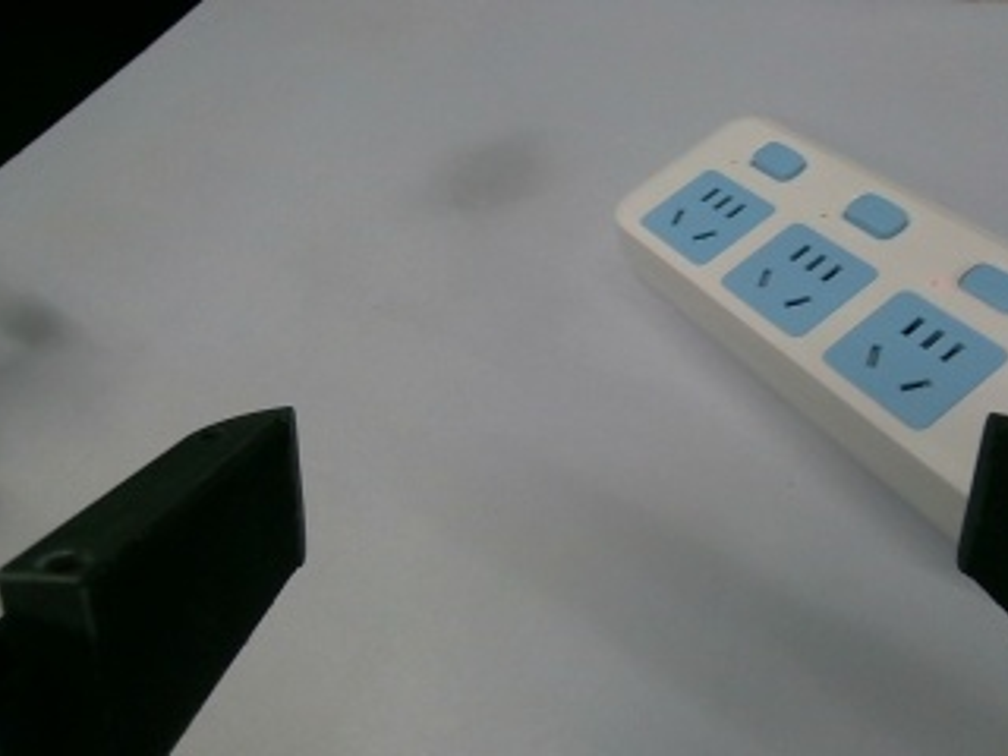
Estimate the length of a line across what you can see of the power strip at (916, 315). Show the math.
Actual size ~ 7.7 cm
Edges: (849, 448), (965, 221)
Apparent size = sqrt((965 - 849)**2 + (448 - 221)**2) = 255 px
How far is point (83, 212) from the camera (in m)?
0.433
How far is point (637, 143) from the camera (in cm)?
30.7
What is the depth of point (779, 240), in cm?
21.8
